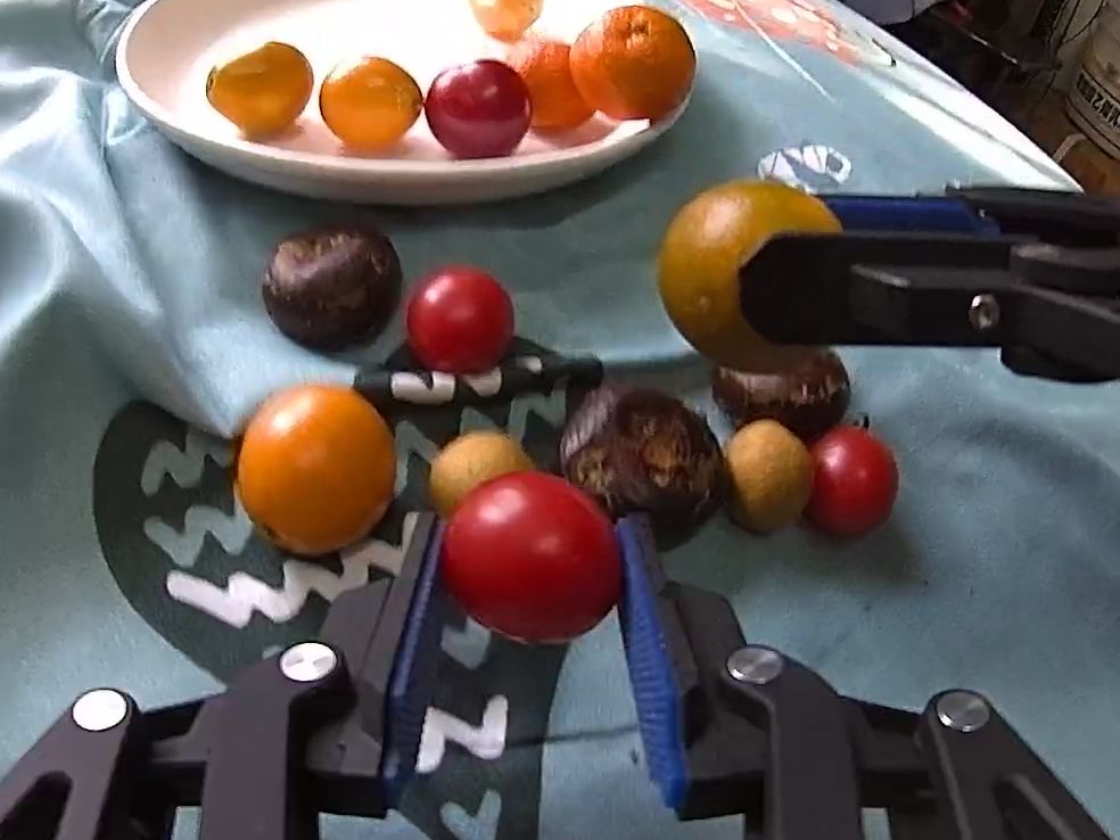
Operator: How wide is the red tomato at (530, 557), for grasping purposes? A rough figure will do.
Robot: 3 centimetres.
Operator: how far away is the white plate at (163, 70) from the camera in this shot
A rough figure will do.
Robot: 25 centimetres.
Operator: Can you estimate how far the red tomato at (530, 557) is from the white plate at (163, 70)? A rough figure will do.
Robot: 27 centimetres.
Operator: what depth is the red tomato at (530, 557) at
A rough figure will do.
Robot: 11 centimetres.
